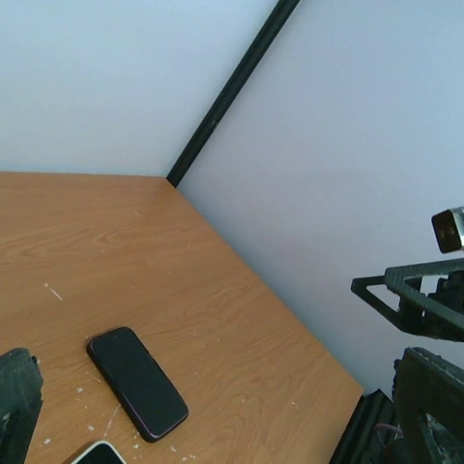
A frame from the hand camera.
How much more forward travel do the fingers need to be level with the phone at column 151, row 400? approximately 0.269 m
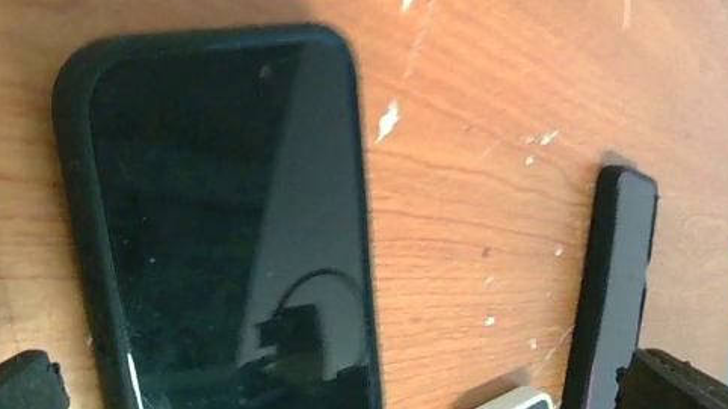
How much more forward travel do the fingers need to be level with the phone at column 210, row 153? approximately 0.041 m
